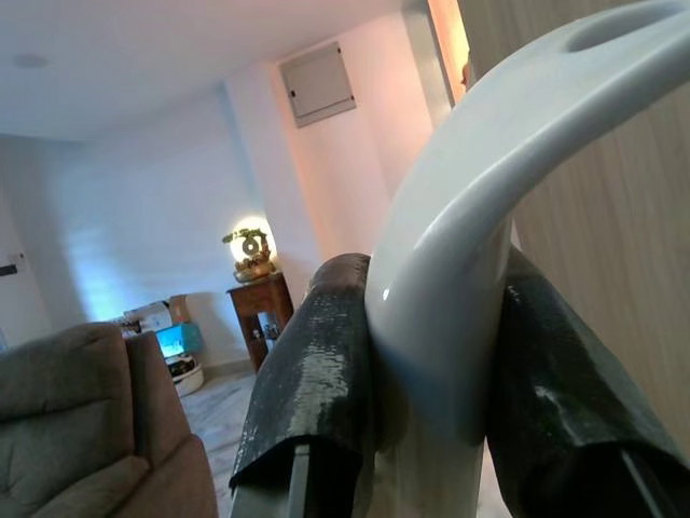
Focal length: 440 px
> Estimate how far from the lens the surface at [458, 354] is. Report lengths in cm. Round it. Just the number.
6
> how far away is the surface at [449, 454] from the surface at [650, 218]
Report lengths in cm. Round it. Just the number.
105
> From the camera, how far is the surface at [650, 218] in cm? Round it. Just the number.
91
> From the camera, how far is the surface at [571, 233] in cm? Round it. Just the number.
95
> Depth ordering question: the surface at [437, 498] in front of the surface at [569, 181] relative to the camera? Reply YES or NO.
YES
> Tell me how far into the scene the surface at [427, 278] sits, measured from the camera. Report lengths in cm. Round it. Just the number.
6
> distance from camera to the surface at [449, 454] in cm? Round it. Just the number.
7
